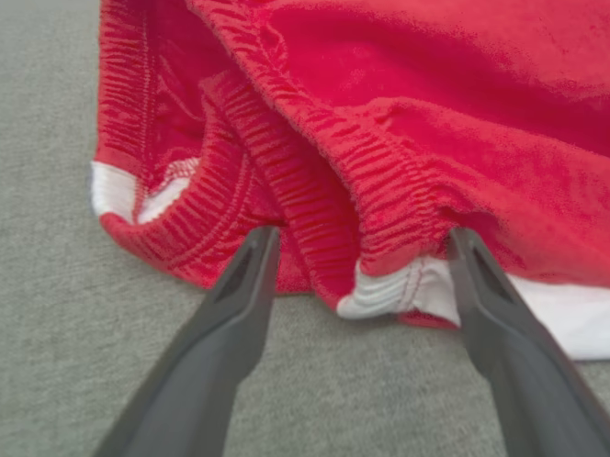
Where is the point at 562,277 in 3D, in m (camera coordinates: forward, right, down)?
(0.122, 0.074, 0.014)

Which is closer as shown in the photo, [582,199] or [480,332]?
[480,332]

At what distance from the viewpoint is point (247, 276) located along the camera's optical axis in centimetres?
8.9

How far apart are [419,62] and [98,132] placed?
10.2 cm

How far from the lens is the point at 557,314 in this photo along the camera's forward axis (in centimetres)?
11.9

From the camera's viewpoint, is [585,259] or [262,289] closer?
[262,289]

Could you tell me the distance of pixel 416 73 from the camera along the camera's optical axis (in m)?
0.130

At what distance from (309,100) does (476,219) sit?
5.3cm

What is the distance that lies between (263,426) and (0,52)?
22.2cm

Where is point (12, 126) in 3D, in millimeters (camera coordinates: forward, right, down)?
(192, -113, -41)

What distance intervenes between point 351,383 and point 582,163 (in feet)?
0.298

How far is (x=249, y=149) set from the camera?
0.420 ft

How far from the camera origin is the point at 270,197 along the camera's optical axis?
13.1 centimetres

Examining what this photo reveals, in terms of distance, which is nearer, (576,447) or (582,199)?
(576,447)

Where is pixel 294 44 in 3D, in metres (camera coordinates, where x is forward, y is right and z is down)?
(0.133, -0.003, -0.055)

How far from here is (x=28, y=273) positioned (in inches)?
5.81

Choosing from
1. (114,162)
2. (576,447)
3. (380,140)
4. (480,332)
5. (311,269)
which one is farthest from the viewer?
(114,162)

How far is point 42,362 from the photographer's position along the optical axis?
13.0 centimetres

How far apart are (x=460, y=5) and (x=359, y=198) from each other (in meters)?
0.070

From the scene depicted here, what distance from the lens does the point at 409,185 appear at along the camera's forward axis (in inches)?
4.22

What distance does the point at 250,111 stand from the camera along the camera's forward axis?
0.419 feet

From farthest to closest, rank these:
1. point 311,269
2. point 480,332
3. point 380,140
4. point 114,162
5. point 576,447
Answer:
point 114,162 > point 311,269 > point 380,140 > point 480,332 > point 576,447

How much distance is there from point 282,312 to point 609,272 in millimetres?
96
